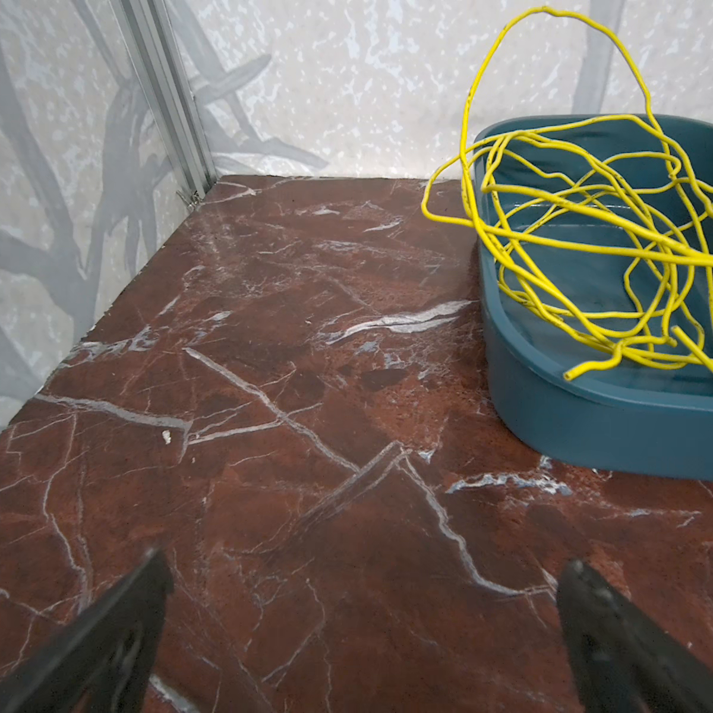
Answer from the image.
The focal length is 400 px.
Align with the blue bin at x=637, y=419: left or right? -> right
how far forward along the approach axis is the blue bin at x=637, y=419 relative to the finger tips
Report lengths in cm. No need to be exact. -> 5
